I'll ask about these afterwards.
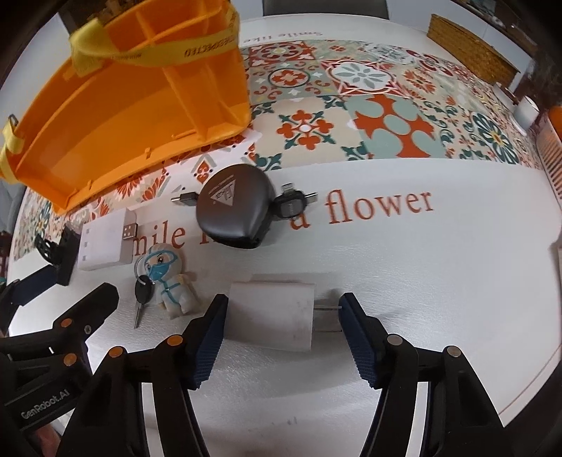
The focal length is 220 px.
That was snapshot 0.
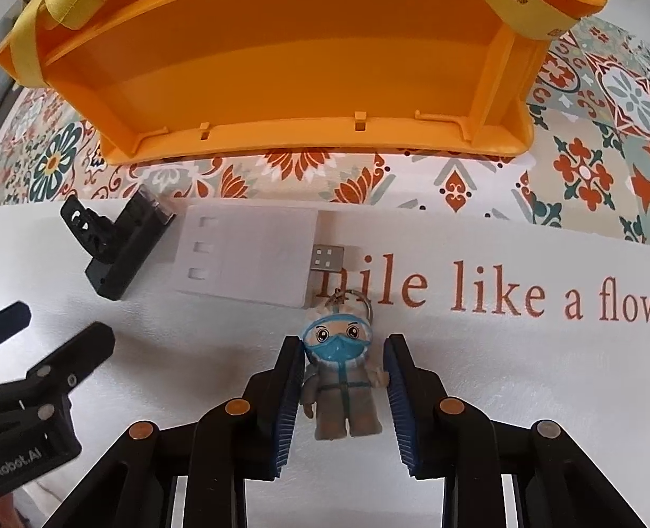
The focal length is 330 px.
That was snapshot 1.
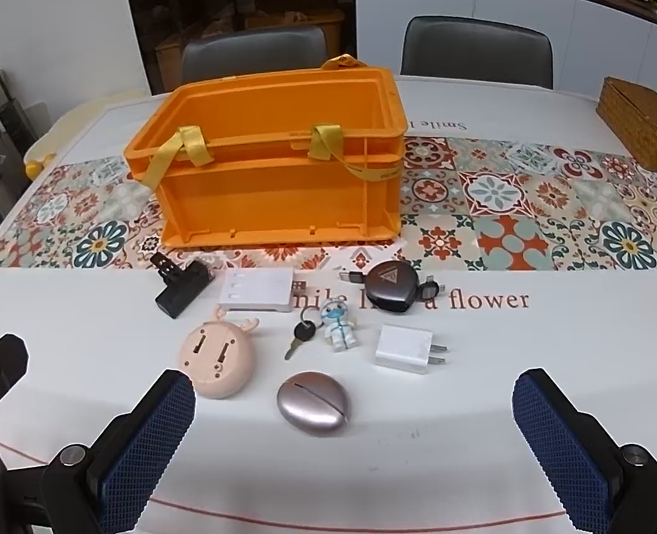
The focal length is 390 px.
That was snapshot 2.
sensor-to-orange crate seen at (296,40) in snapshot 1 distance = 115 mm
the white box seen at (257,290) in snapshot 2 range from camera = 389 mm
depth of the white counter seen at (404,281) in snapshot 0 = 128 mm
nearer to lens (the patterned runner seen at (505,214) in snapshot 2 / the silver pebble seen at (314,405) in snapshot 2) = the silver pebble
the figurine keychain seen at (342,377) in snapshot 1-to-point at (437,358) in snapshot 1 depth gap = 40 mm
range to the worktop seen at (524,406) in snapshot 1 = 130 mm
